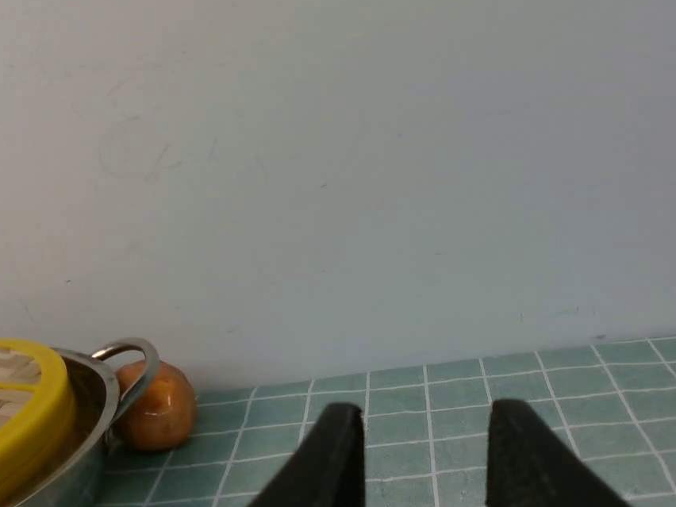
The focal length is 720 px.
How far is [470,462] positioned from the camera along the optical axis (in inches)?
18.10

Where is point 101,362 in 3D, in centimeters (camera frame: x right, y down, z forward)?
(-17.1, 7.9, 53.8)

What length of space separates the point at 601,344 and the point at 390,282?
0.594 ft

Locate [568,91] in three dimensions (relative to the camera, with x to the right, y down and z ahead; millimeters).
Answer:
(166, -117, 512)

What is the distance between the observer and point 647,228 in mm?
545

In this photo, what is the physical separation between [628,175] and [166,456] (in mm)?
401

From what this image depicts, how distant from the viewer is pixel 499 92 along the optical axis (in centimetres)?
51.5

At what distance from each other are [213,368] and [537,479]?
0.552 meters

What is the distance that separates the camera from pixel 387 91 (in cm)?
52.2

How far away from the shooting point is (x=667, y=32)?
492mm

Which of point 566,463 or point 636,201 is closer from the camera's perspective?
point 566,463

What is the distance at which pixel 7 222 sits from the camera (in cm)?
58.0

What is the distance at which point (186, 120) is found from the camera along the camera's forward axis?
21.31 inches

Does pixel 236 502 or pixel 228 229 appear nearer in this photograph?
pixel 236 502

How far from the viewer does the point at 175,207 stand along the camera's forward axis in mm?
567

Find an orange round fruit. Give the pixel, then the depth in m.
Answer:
(155,416), 0.515 m

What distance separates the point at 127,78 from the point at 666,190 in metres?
0.406
